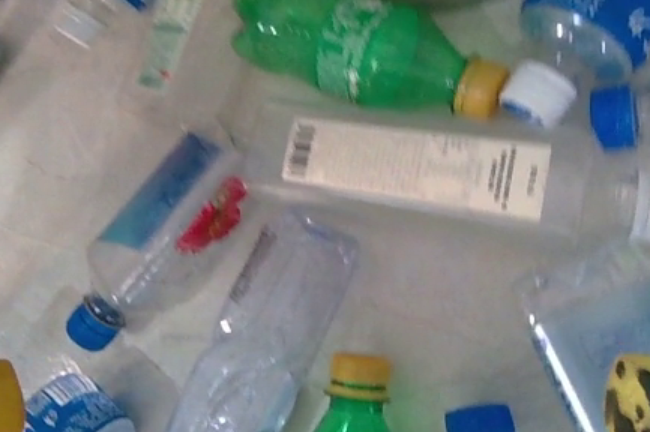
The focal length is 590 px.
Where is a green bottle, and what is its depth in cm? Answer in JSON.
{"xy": [371, 51], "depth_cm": 29.9}
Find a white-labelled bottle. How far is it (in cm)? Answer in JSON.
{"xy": [511, 176], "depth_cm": 25.9}
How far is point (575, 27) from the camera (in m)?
0.270
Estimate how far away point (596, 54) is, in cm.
27.4
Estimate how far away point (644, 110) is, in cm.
26.7
